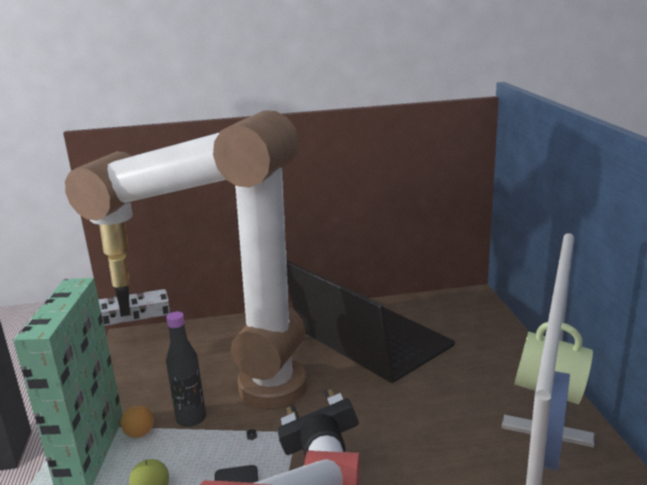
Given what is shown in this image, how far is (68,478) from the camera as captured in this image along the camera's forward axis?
109.1 centimetres

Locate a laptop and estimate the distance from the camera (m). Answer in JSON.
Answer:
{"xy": [361, 326], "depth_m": 1.342}

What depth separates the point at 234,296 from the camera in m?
1.641

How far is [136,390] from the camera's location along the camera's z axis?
1.377 metres

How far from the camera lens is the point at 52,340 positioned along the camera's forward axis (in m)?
0.992

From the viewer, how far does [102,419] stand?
3.878ft

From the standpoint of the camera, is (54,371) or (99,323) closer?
(54,371)

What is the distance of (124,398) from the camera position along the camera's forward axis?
135.3cm

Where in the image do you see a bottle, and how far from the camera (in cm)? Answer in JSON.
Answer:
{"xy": [183, 375], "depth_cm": 121.4}

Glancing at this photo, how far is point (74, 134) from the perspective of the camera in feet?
4.681

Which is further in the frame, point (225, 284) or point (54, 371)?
point (225, 284)

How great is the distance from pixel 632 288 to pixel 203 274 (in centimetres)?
96.4

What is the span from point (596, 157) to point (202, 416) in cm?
88.5

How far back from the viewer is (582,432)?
1174 mm

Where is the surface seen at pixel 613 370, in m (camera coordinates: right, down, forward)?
(0.527, 0.233, 1.178)

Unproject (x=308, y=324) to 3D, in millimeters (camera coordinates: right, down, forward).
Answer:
(-35, 193, 1520)

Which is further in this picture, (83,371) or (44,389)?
(83,371)

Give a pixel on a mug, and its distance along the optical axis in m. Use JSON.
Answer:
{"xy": [566, 361], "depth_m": 0.938}

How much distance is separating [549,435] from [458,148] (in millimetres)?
977

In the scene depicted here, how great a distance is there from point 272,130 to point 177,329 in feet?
1.324
